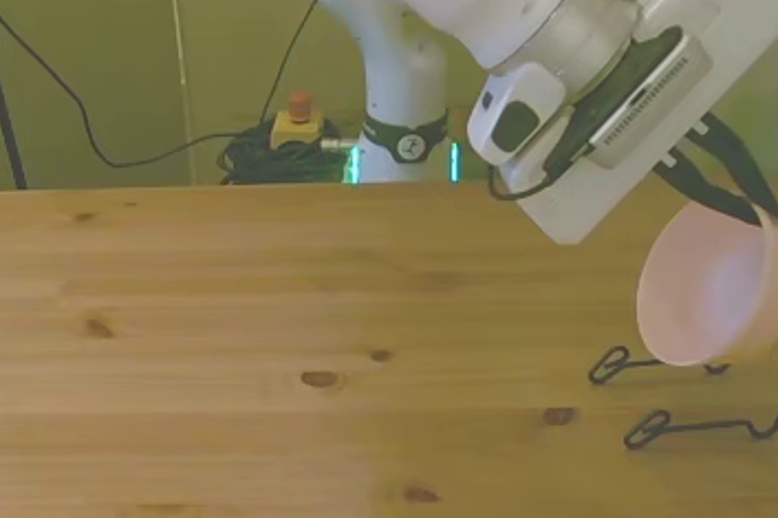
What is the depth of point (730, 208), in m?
0.574
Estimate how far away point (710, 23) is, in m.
0.527
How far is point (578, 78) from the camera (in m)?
0.520
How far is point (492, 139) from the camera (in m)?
0.549
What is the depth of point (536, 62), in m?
0.520
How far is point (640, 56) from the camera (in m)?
0.536
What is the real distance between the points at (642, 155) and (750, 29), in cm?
9.4
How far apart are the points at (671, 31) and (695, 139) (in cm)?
7.3
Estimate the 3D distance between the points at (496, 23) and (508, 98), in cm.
4.9
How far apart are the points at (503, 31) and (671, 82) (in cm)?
11.5
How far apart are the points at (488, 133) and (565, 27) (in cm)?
7.9
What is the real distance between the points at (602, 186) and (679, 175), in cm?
5.1
